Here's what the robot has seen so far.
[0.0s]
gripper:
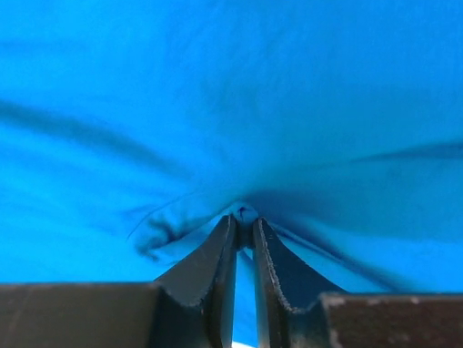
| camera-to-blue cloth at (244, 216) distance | 15.5 centimetres |
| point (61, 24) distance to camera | 13.8 centimetres |
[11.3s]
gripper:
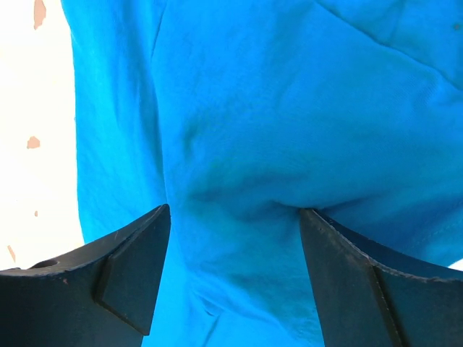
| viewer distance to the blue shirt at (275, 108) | 13.0 centimetres |
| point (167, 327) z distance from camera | 21.2 centimetres |
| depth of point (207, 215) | 16.0 centimetres |
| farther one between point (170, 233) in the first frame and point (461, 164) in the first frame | point (170, 233) in the first frame |
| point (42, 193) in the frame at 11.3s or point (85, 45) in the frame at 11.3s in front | point (85, 45) in the frame at 11.3s |
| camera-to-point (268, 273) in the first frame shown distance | 9.9 centimetres |
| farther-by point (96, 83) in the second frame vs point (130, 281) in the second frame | 7.1 centimetres |
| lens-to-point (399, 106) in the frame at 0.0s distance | 11.7 centimetres |
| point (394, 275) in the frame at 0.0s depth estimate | 15.8 centimetres |
